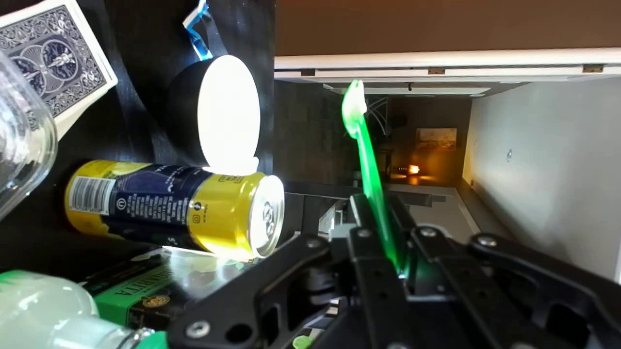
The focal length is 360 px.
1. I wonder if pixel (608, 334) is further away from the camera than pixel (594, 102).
no
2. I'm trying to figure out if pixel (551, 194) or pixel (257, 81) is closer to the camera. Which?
pixel (257, 81)
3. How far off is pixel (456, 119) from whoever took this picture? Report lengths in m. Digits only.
5.88
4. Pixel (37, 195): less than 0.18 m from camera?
no
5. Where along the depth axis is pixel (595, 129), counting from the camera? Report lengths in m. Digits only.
2.67
